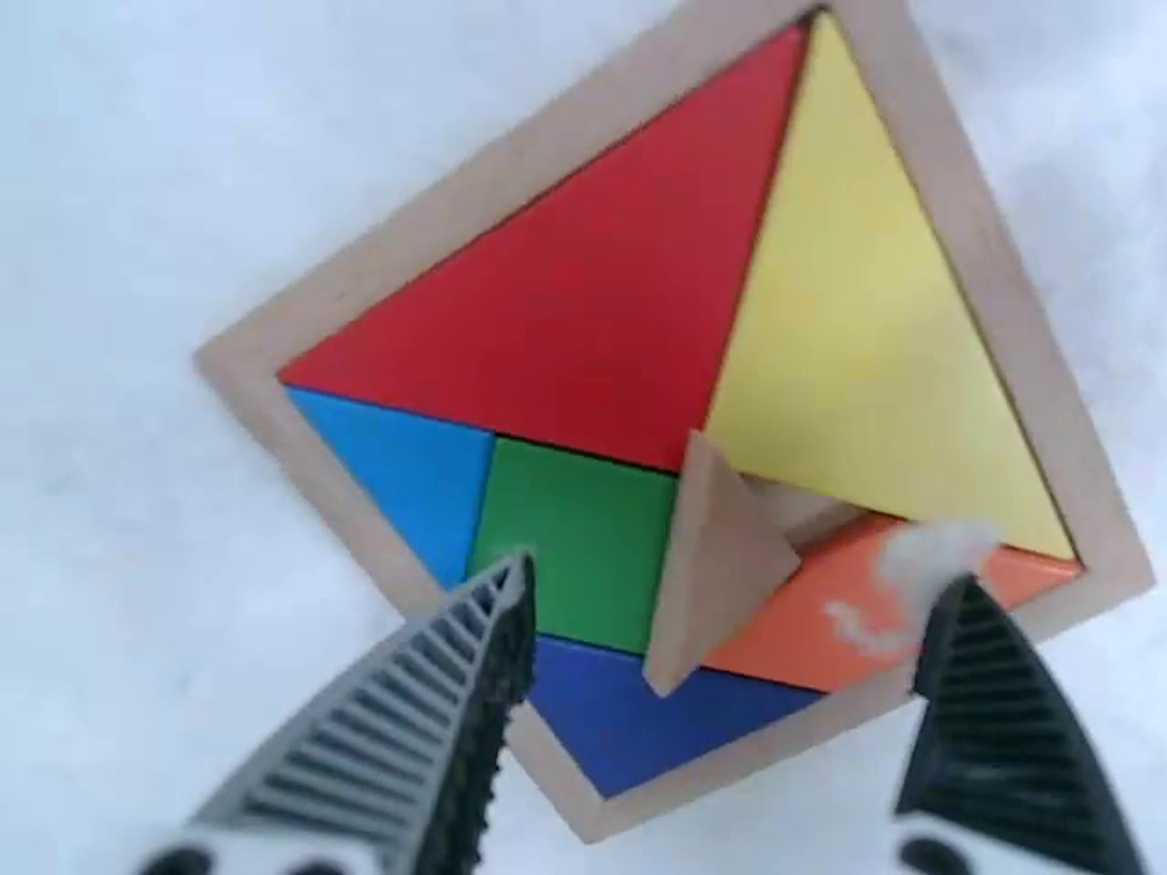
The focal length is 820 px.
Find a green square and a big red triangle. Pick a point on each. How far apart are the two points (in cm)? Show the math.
Green square: at (593, 518), depth ~ 14.1 cm
Big red triangle: at (573, 329), depth ~ 13.0 cm
Offset in the image plane ~ 3.1 cm
Depth offset = 14.1 - 13.0 = 1.1 cm
Straight-line distance = sqrt(offset in the image plane**2 + depth offset**2) = sqrt(3.1**2 + 1.1**2) = 3.3 cm
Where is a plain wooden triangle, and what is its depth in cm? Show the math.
Pixel: (726, 556)
Opposite edges: (665, 561), (778, 583)
Apparent span = sqrt((778 - 665)**2 + (583 - 561)**2) = 115 px
Actual span ~ 2.1 cm
Depth = focal length * actual span / apparent span = 820 * 2.1 / 115 = 15.0 cm
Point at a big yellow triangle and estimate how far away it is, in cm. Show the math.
Pixel: (861, 396)
Opposite edges: (717, 387), (955, 281)
Apparent span = sqrt((955 - 717)**2 + (387 - 281)**2) = 261 px
Actual span ~ 4.0 cm
Depth = focal length * actual span / apparent span = 820 * 4.0 / 261 = 12.6 cm
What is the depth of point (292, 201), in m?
0.133
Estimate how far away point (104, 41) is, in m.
0.125
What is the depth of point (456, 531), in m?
0.143
